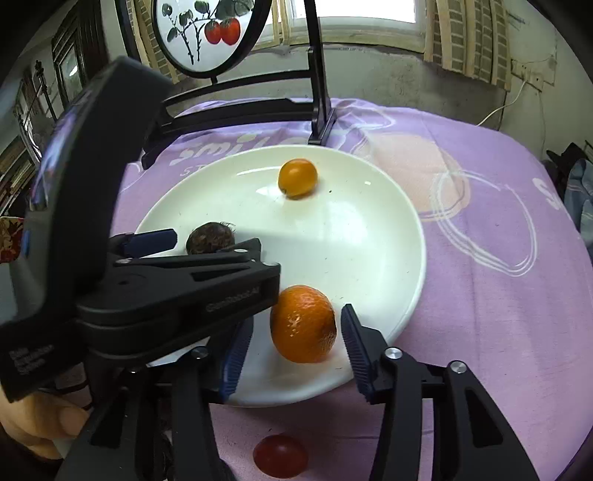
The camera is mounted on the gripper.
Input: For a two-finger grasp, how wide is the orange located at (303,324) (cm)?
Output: About 3 cm across.
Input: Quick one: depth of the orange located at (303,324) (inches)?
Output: It's about 4 in away.
